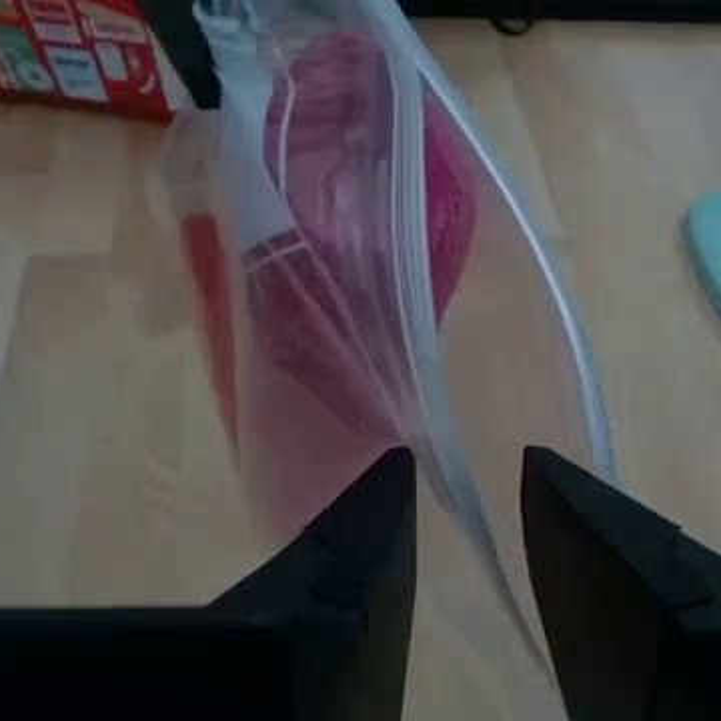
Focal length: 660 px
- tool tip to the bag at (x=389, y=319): 0.03 m.
